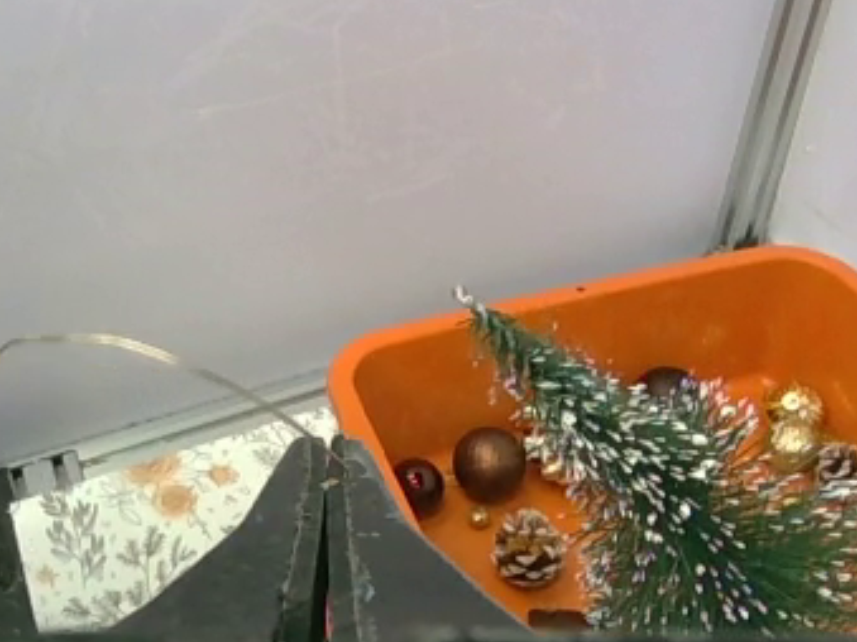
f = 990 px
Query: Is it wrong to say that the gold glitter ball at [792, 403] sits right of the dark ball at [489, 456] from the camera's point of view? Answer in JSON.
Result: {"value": "no"}
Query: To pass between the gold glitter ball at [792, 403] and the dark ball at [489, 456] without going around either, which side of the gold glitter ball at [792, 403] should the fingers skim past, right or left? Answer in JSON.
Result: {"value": "left"}
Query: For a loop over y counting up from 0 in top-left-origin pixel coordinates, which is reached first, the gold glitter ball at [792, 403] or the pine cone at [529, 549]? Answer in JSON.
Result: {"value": "the gold glitter ball"}
